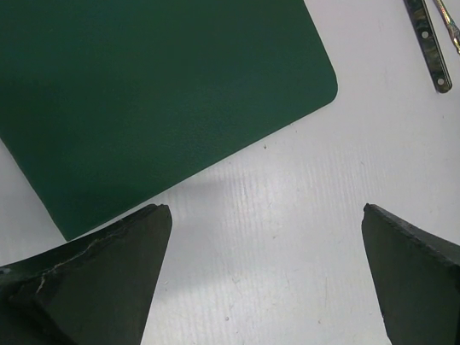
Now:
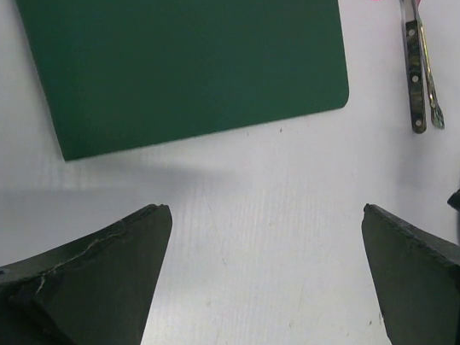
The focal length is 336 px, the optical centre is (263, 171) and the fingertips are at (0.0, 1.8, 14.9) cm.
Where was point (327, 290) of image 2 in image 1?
[356, 282]
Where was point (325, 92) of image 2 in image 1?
[308, 92]
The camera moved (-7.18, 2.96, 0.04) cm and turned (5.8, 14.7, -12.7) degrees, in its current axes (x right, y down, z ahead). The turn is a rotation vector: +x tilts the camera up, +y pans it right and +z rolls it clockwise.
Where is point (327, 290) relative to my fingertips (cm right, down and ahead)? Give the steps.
Match in image 1: (356, 282)
Lens distortion: small
Corrected for the turn = (356, 282) rotated by (-5.8, -14.7, 12.7) degrees = (240, 326)
Parallax in x = 240 - 327 = -87 px
Pixels from centre = 240 - 263 = -23 px
Depth = (focal length × move right - pixels from centre × move ahead) / parallax = (336 × (-7.18) - (-23) × 0.04) / (-87) = (-2412.48 - (-0.92)) / (-87) = -2411.56 / (-87) = 27.7 cm
Right of the camera = (x - centre x) × depth / focal length = (327 - 263) × 27.7 / 336 = 5.3 cm
Down from the camera = (y - centre y) × depth / focal length = (290 - 171) × 27.7 / 336 = 9.8 cm
Offset = (right, down, depth) - fingertips = (5.3, 9.8, 27.7) - (0.0, 1.8, 14.9) = (5.3, 8.0, 12.8) cm
Between the fingers? no
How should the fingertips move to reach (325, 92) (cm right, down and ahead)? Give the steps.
Match in image 1: (308, 92)
Lens distortion: small
Corrected for the turn = (308, 92) rotated by (-5.8, -14.7, 12.7) degrees = (234, 130)
Parallax in x = 234 - 325 = -91 px
Pixels from centre = 234 - 263 = -29 px
Depth = (focal length × move right - pixels from centre × move ahead) / parallax = (336 × (-7.18) - (-29) × 0.04) / (-91) = (-2412.48 - (-1.16)) / (-91) = -2411.32 / (-91) = 26.5 cm
Right of the camera = (x - centre x) × depth / focal length = (325 - 263) × 26.5 / 336 = 4.9 cm
Down from the camera = (y - centre y) × depth / focal length = (92 - 171) × 26.5 / 336 = -6.2 cm
Offset = (right, down, depth) - fingertips = (4.9, -6.2, 26.5) - (0.0, 1.8, 14.9) = (4.9, -8.0, 11.6) cm
Between the fingers? no
